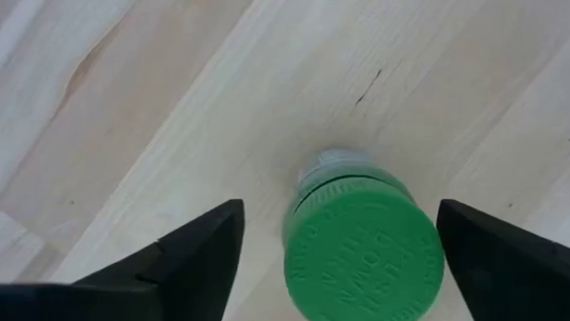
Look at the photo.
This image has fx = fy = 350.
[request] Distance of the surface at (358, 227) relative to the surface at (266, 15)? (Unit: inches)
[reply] about 5.1 inches
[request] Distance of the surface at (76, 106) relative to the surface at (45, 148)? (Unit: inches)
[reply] about 1.1 inches
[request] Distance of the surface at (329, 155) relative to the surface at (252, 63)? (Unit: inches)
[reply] about 2.5 inches
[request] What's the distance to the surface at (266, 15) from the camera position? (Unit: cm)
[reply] about 17.8 centimeters
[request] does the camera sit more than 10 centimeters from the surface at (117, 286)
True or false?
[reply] false
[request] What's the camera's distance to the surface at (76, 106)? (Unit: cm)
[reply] about 18.4 centimeters
